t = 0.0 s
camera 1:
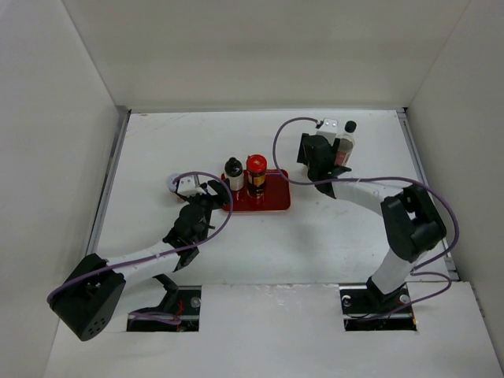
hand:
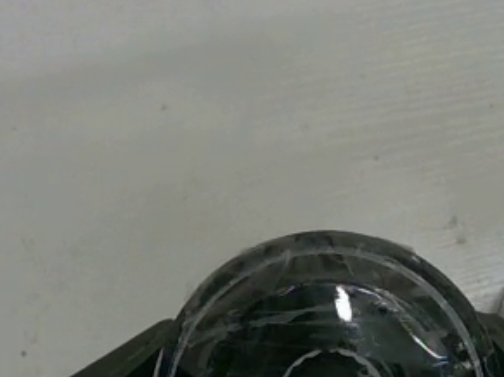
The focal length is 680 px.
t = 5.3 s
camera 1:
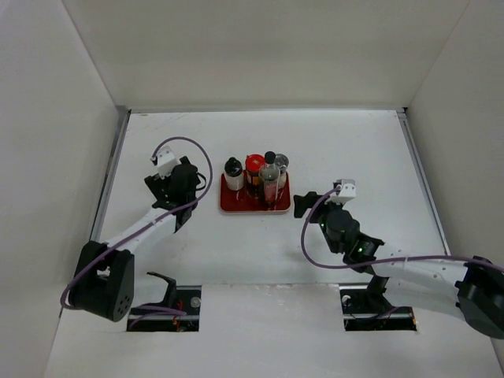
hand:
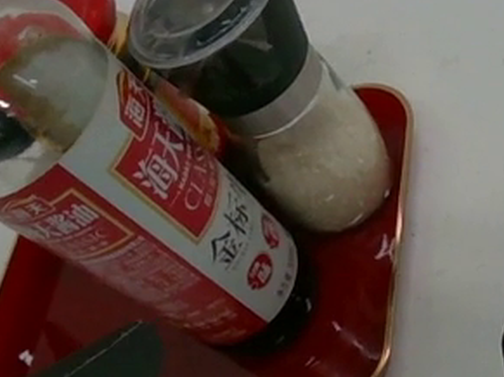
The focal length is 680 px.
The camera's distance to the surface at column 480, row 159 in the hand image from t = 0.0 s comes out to 27.0 centimeters.
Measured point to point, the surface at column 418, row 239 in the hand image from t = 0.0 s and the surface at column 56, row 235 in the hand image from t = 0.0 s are 14.6 centimeters apart.
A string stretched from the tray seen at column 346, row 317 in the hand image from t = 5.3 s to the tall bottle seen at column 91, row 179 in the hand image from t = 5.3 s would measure 14.2 centimeters.
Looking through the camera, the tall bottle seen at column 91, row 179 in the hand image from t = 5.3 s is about 21.0 centimeters away.
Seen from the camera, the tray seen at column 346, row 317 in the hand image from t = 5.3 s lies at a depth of 30.3 centimeters.
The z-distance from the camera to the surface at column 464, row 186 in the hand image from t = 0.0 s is 26.7 centimeters.
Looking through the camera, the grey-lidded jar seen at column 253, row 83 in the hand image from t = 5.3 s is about 25.2 centimeters away.
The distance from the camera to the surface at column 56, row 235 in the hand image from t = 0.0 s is 28.8 centimeters.
